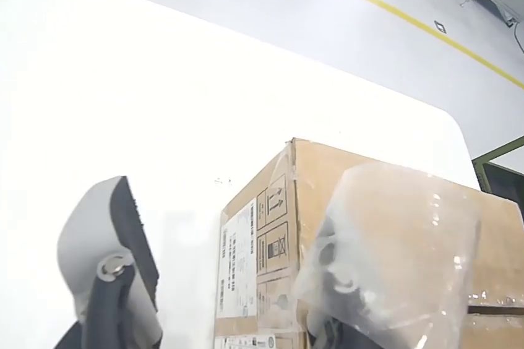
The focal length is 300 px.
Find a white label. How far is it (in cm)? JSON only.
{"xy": [237, 234], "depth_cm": 29.6}
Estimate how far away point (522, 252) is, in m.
0.297
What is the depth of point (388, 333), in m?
0.079
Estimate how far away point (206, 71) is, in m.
0.439
